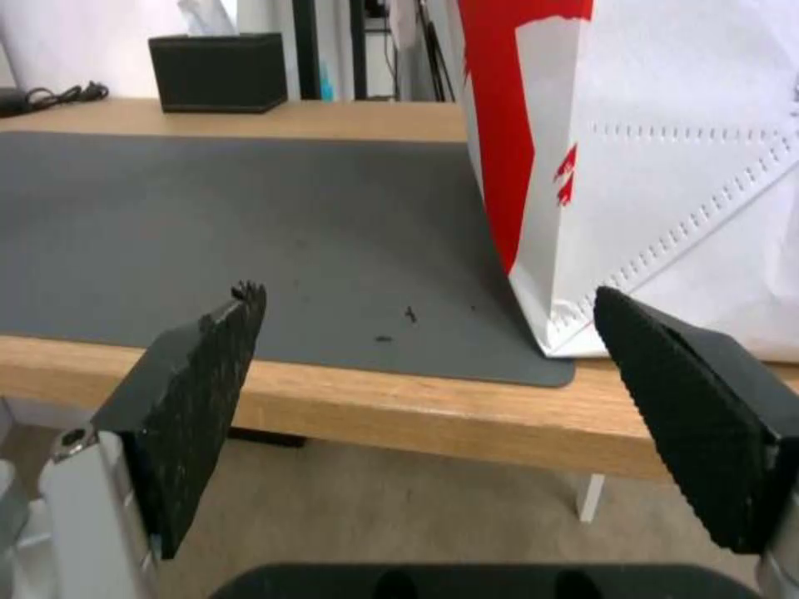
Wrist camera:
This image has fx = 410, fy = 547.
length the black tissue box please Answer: 9.1in
